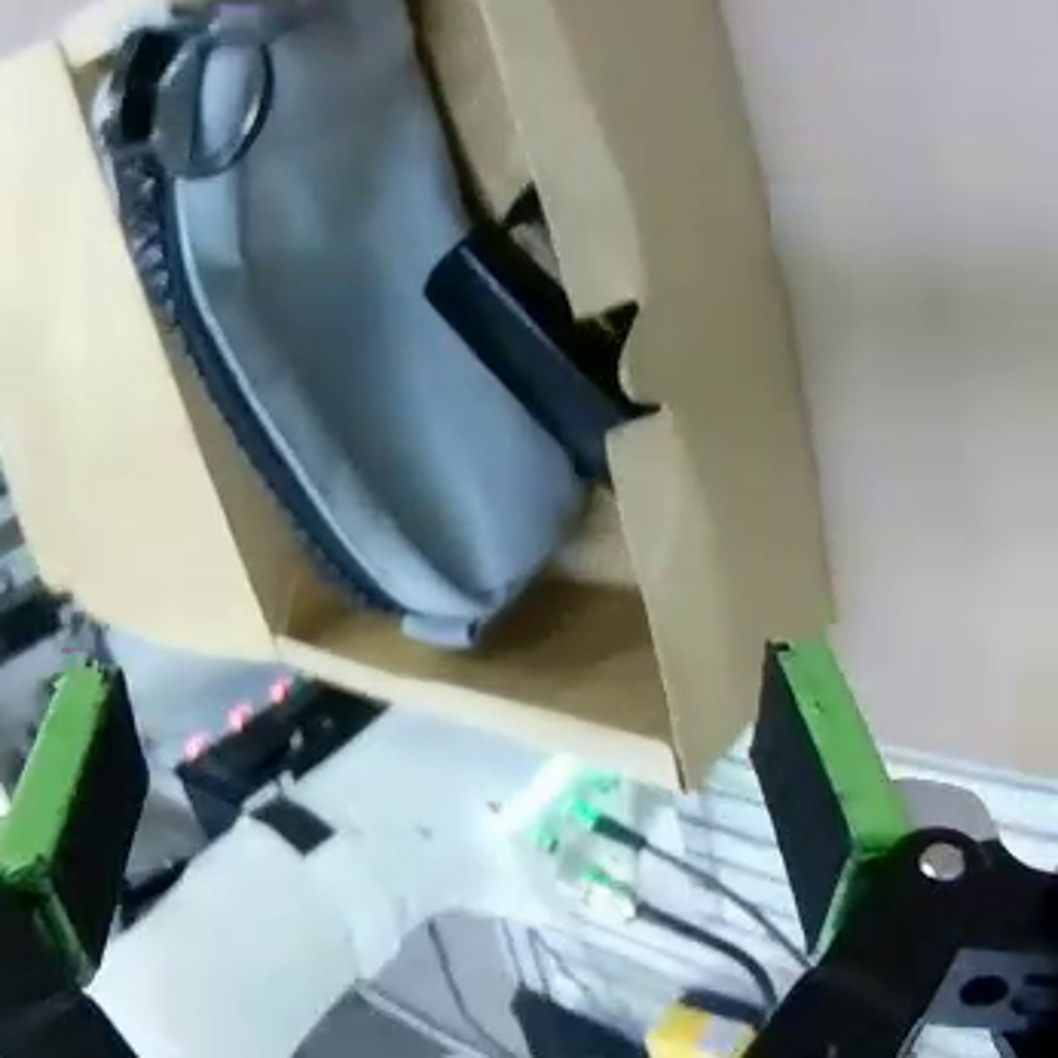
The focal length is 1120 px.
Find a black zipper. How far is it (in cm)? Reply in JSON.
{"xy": [145, 197], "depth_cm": 28.8}
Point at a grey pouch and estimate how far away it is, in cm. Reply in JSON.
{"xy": [267, 126], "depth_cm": 28.2}
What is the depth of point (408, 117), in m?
0.323
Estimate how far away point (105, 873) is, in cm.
12.0
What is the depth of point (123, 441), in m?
0.419
